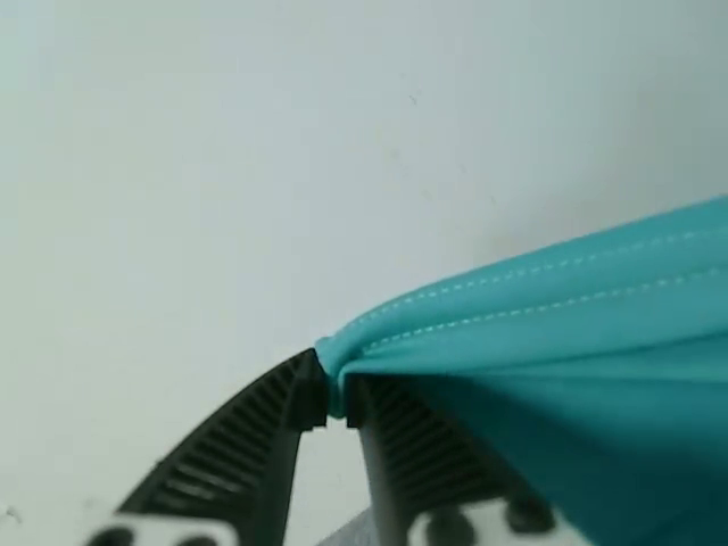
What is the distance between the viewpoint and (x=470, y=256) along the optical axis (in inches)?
10.33

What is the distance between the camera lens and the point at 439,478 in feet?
0.286

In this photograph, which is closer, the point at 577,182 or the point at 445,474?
the point at 445,474

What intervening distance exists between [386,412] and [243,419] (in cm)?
2.9

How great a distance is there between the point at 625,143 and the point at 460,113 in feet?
0.261

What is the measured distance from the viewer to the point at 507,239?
0.259 metres

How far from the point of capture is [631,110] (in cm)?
24.4

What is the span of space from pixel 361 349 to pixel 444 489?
0.160ft

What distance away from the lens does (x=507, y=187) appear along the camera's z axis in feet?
0.837

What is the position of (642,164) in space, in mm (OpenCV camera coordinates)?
(135, -53, 248)

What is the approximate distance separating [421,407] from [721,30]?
9.65 inches

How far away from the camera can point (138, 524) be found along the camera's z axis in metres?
0.072

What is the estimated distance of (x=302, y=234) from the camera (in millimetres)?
269

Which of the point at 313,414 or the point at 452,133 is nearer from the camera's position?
the point at 313,414

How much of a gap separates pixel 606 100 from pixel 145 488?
9.81 inches

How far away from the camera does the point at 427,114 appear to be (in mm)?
258

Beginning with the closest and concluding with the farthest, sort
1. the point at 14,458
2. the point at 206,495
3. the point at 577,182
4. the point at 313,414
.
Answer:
1. the point at 206,495
2. the point at 313,414
3. the point at 577,182
4. the point at 14,458

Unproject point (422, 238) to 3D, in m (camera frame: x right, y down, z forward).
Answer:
(0.031, -0.018, 0.265)

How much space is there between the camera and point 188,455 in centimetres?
9.1

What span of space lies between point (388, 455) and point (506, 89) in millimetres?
209

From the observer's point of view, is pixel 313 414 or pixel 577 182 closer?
pixel 313 414

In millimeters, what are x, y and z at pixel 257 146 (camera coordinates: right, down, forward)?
(-55, -67, 268)

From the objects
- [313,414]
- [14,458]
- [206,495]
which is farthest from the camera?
[14,458]
